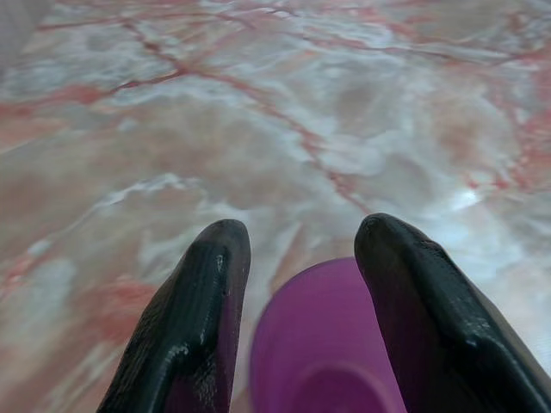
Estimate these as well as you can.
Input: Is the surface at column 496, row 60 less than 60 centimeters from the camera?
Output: yes
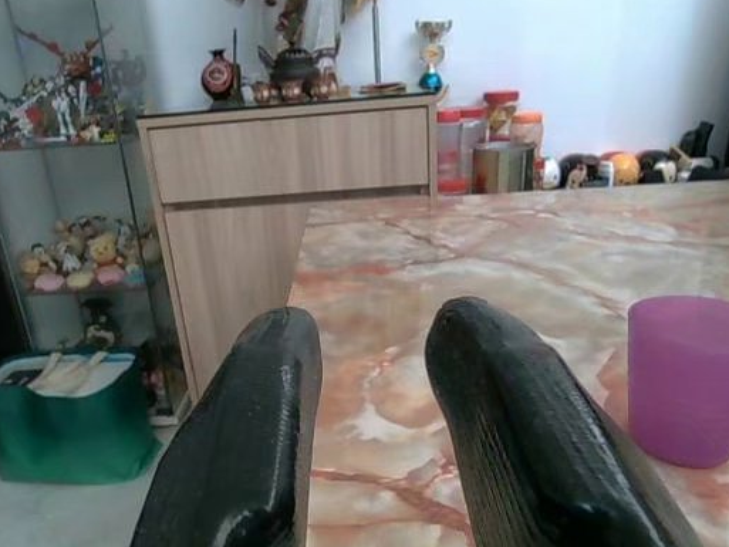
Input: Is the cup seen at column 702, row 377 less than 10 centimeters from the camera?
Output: no
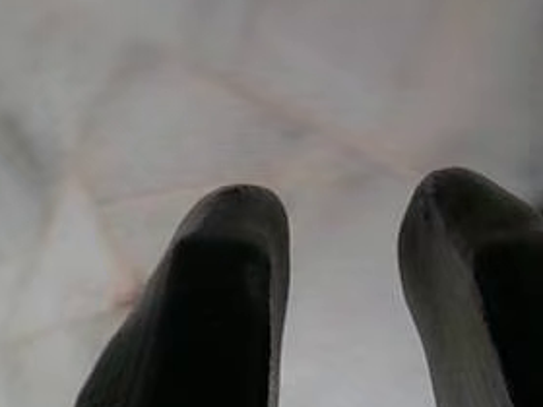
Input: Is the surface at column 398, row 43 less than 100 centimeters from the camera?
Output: yes
